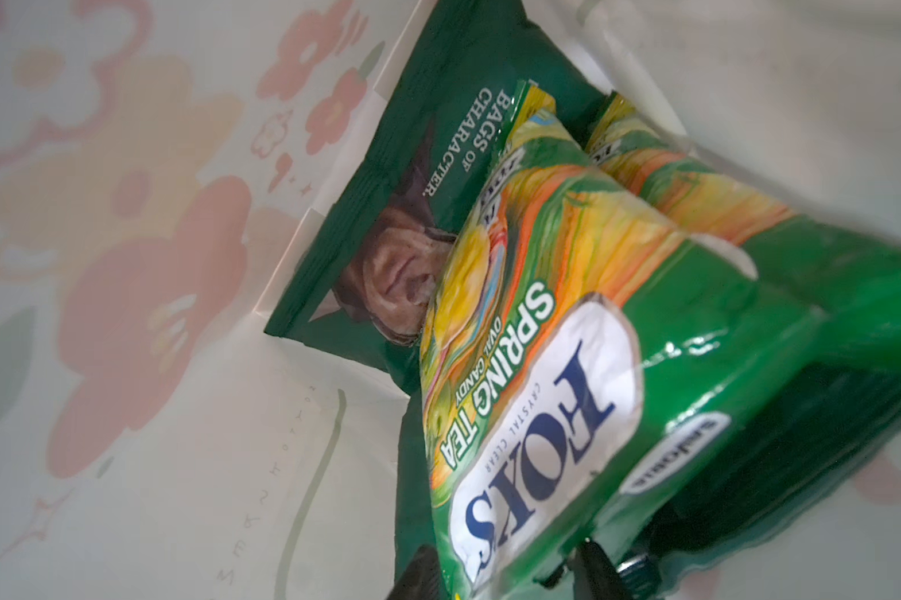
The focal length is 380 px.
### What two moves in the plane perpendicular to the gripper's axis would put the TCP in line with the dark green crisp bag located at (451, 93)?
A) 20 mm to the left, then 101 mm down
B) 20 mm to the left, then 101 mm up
B

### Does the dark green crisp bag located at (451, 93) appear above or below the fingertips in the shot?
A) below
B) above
B

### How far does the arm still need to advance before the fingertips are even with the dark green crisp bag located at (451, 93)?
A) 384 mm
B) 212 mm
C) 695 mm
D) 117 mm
D

